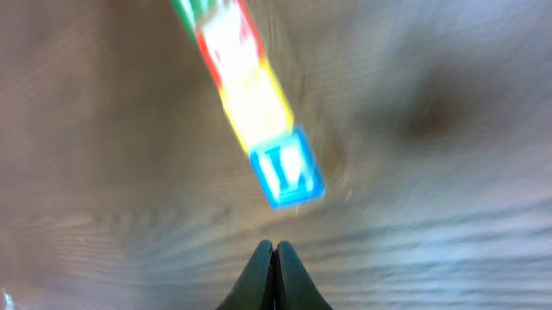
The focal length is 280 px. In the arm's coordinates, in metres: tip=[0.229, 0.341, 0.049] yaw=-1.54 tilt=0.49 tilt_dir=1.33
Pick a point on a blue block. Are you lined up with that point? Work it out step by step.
Blue block: pixel (285, 164)
Spot straight below the gripper: (328, 188)
Gap right in the image ≈ -0.011 m
Gap up in the image ≈ 0.021 m
Image right, in the arm's axes = (cos(yaw), sin(yaw)) = (cos(-1.54), sin(-1.54)) = (0.031, -1.000)
Image up, in the arm's axes = (-sin(yaw), cos(yaw)) = (1.000, 0.031)
Move = gap right × image right + gap up × image up = -0.011 × (0.031, -1.000) + 0.021 × (1.000, 0.031) = (0.021, 0.012) m
Target = tip + move = (0.229, 0.341) + (0.021, 0.012) = (0.250, 0.353) m
Distance to move = √(0.021² + 0.012²) = 0.024 m
Lined up (within 0.02 m)? 0.024 ≥ 0.02, so no
